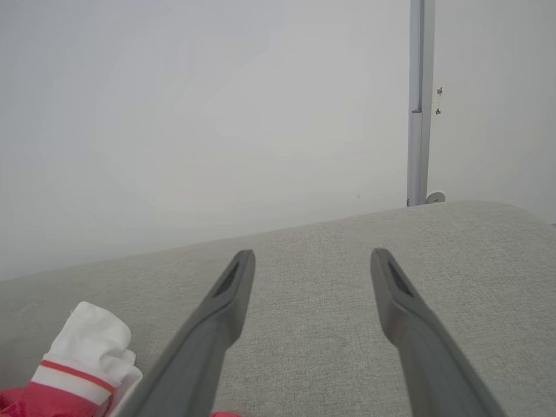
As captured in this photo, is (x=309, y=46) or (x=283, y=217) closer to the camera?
(x=309, y=46)

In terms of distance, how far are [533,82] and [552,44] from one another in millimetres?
76

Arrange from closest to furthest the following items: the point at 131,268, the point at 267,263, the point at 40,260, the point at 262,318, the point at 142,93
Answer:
the point at 262,318, the point at 267,263, the point at 131,268, the point at 142,93, the point at 40,260

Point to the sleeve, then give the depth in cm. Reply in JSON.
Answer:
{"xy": [89, 348], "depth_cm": 22.7}

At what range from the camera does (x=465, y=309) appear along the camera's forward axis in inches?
9.90

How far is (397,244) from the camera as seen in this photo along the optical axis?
0.353m

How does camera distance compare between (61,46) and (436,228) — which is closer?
(436,228)

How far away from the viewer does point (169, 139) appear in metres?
0.526

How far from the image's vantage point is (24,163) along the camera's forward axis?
54.0cm

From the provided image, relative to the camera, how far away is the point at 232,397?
0.232 metres

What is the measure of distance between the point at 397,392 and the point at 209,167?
18.11 inches

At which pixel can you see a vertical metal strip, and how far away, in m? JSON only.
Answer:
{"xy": [418, 105], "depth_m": 0.560}

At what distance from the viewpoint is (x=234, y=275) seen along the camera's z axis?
0.305ft

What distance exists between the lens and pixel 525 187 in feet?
2.119

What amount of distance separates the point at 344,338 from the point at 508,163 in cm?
64.0

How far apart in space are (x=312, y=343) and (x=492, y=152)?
0.626m

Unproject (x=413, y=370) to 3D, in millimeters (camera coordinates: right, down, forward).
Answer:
(33, 39, 67)

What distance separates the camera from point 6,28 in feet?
1.458

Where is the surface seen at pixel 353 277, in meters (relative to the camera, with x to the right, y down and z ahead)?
(0.085, 0.077, 0.316)
